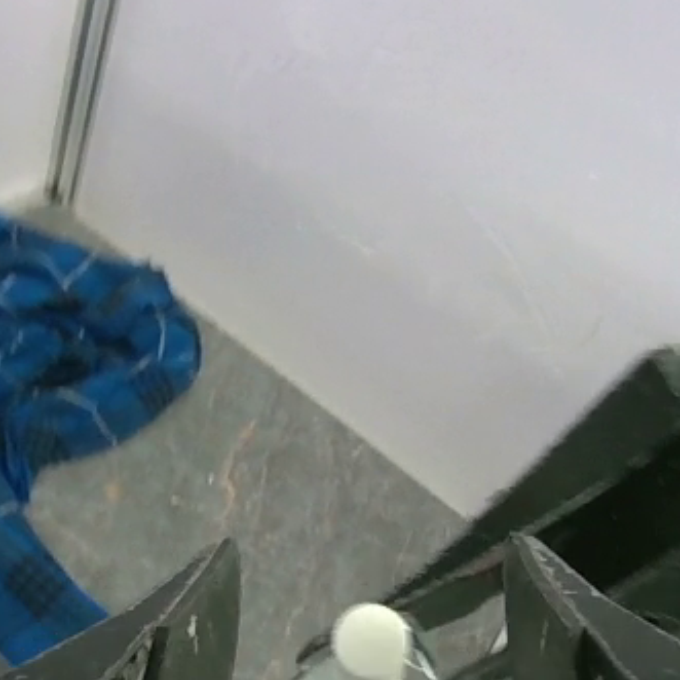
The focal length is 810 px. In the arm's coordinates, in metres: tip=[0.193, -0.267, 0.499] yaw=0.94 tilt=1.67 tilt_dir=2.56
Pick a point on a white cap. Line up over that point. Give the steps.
White cap: pixel (372, 637)
Where the gripper would land: (324, 628)
Gap right in the picture: about 0.009 m
Gap up in the picture: about -0.001 m
Picture right, in the arm's axes = (cos(yaw), sin(yaw)) = (cos(0.94), sin(0.94)) = (0.590, 0.808)
Picture up, in the arm's axes = (-sin(yaw), cos(yaw)) = (-0.808, 0.590)
Move = gap right * picture right + gap up * picture up = 0.009 * (0.590, 0.808) + (-0.001) * (-0.808, 0.590) = (0.006, 0.007) m
Goal = tip + move = (0.193, -0.267) + (0.006, 0.007) = (0.199, -0.260) m
Length of the move = sqrt(0.006^2 + 0.007^2) = 0.009 m
Lined up already (within 0.02 m)? 0.009 < 0.02, so yes
